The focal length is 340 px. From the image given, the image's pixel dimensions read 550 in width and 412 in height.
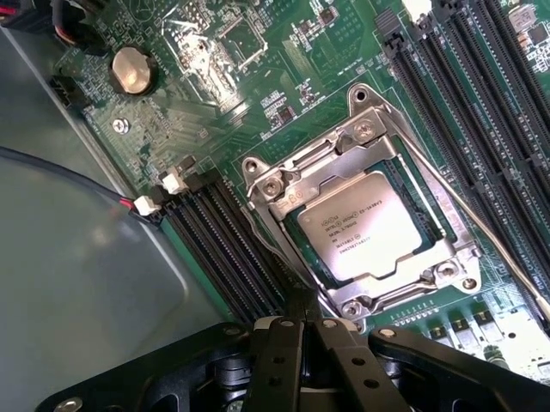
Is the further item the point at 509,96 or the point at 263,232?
the point at 263,232

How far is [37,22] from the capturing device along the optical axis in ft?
0.445

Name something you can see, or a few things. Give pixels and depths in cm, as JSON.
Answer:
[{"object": "cpu", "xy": [365, 227], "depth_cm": 14.6}, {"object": "coin battery", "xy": [131, 69], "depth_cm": 15.4}, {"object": "metal-framed socket", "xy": [268, 184], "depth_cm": 15.3}]

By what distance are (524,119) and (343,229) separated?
0.079 m

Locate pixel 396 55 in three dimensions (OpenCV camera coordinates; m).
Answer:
(0.045, -0.058, 0.125)

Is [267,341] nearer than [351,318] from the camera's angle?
Yes

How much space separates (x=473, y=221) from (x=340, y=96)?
0.075 m

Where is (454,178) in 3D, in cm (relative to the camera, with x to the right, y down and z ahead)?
(7.3, -1.3, 13.6)

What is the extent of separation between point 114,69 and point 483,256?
0.185 m

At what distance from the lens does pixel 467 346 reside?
15.5 centimetres

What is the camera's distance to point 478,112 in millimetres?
127

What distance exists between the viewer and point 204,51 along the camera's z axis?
0.485ft

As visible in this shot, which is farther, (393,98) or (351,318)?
(351,318)

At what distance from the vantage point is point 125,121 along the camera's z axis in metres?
0.168

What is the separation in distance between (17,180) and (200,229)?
7.8 cm

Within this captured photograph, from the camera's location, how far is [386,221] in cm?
14.3

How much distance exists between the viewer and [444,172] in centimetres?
13.6

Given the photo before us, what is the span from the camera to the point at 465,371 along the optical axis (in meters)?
0.082
